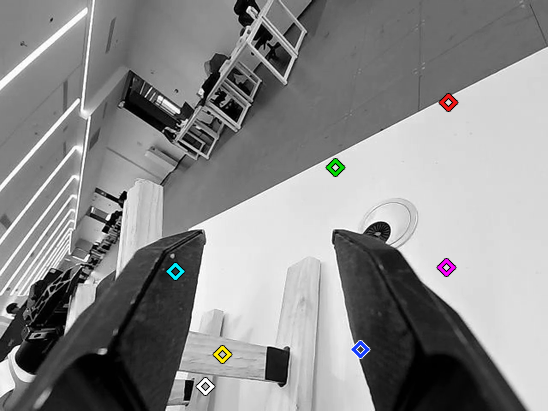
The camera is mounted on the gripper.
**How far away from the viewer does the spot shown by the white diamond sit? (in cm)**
33.7

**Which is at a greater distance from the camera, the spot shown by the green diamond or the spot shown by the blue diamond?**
spot shown by the green diamond

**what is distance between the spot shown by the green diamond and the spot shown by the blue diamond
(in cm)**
34.9

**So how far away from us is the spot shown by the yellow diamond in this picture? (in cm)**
21.9

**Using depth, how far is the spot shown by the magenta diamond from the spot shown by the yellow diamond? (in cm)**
19.5

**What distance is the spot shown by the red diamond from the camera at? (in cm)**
28.7

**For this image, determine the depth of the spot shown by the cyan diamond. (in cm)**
7.5

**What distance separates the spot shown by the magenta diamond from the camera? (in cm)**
20.6

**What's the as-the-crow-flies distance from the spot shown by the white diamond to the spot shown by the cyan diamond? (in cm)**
33.4

